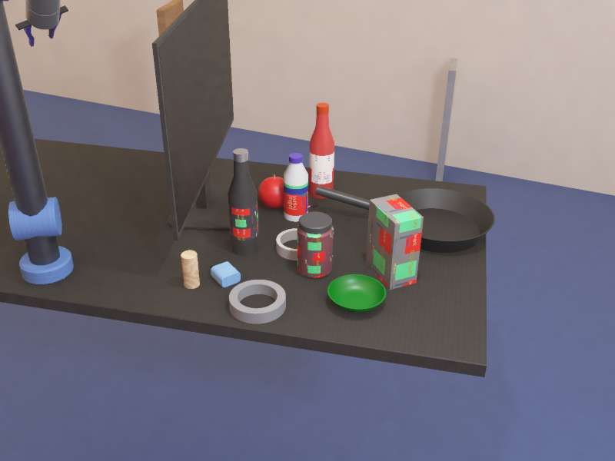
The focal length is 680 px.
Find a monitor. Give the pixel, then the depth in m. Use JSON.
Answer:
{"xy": [195, 113], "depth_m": 1.403}

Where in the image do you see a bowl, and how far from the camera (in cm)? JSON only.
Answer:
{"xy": [357, 293], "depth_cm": 133.1}

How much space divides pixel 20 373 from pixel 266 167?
50.71 inches

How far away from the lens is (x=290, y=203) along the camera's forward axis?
1.550 metres

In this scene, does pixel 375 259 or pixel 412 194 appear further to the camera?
pixel 412 194

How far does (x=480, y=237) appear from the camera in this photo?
1.452 meters

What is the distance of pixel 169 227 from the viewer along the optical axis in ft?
5.070

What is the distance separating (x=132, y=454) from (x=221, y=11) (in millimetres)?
1363

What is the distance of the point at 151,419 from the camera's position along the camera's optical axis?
223.5cm

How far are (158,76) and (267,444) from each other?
1383mm

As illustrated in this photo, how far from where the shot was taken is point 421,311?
1289 mm

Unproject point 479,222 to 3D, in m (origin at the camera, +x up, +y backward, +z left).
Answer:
(0.019, -1.553, -0.394)

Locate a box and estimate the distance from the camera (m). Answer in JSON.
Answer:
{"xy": [393, 240], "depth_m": 1.286}

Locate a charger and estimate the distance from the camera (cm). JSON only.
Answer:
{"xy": [225, 273], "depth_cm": 134.7}

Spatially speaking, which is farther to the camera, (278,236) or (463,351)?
(278,236)

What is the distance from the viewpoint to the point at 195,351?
2522 millimetres

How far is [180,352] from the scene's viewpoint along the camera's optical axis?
2.518 metres

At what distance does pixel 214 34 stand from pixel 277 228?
0.465 m

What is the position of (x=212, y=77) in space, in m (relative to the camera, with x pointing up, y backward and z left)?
(0.350, -1.547, 0.217)

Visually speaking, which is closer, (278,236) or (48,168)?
(278,236)

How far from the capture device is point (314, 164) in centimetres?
162.9
